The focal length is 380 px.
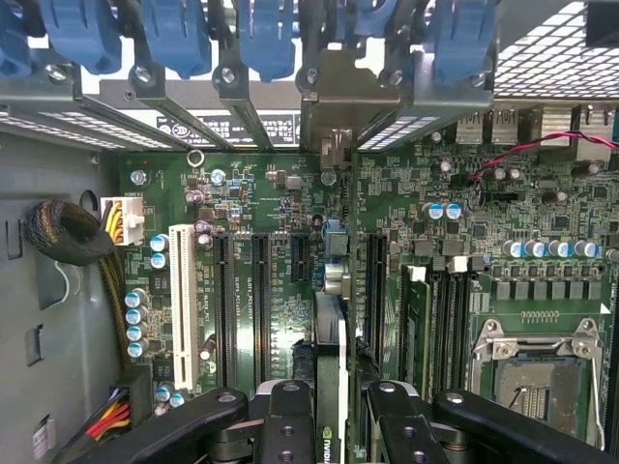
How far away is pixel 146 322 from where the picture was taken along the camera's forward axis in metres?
0.205

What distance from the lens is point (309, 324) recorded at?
0.208m

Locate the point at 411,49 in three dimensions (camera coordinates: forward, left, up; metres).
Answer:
(0.092, -0.025, 0.046)

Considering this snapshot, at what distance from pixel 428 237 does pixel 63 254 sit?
0.170 m

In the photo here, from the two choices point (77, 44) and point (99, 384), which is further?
point (99, 384)

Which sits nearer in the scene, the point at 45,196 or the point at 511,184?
the point at 45,196

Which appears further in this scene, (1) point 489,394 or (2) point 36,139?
(1) point 489,394

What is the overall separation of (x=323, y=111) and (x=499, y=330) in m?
0.172

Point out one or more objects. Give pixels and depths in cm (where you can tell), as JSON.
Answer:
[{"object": "empty processor socket", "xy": [537, 372], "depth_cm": 21.5}, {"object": "green motherboard", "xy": [250, 194], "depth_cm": 20.2}, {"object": "gpu", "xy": [331, 367]}]

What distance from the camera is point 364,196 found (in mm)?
204

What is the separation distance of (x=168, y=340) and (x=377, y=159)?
150 mm

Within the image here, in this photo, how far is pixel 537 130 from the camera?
0.587ft

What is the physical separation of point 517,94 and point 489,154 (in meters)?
0.044

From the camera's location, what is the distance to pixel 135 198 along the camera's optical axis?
0.629 feet

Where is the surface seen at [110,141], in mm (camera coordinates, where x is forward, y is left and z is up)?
(162, 85, 41)

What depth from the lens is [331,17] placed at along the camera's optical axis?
0.086 meters

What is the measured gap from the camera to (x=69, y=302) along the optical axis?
0.169 meters

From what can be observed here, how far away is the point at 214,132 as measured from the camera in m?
0.152
